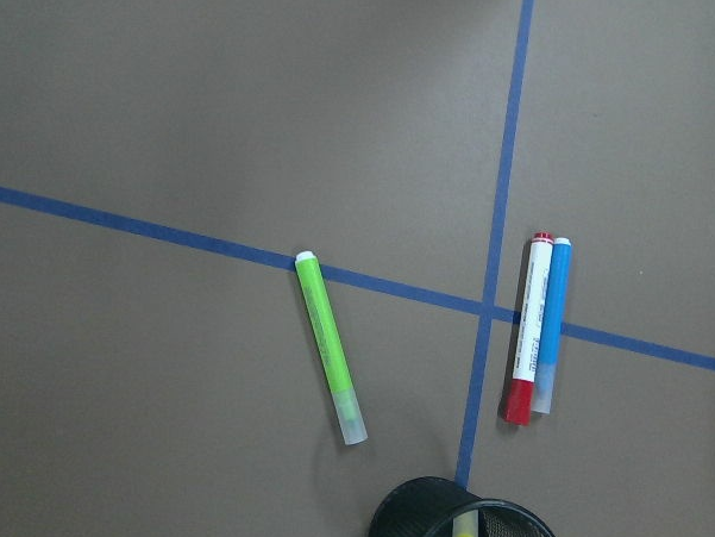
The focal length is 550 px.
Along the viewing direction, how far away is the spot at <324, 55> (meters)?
About 0.428 m from the camera.

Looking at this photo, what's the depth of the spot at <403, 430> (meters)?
Roughly 0.384 m from the viewpoint.

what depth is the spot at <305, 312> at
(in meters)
0.387 m.

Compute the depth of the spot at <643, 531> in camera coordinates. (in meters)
0.403 m or so.

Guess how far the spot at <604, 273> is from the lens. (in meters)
About 0.439 m.

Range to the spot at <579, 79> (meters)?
Roughly 0.470 m.

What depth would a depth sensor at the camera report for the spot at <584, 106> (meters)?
It's roughly 0.465 m from the lens.

